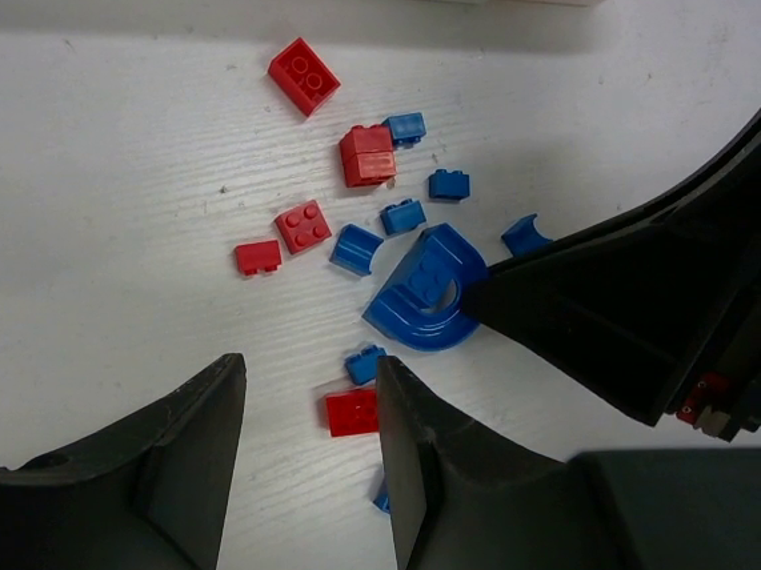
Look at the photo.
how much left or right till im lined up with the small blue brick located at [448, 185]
53 mm right, more or less.
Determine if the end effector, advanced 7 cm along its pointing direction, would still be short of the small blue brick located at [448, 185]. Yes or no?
Yes
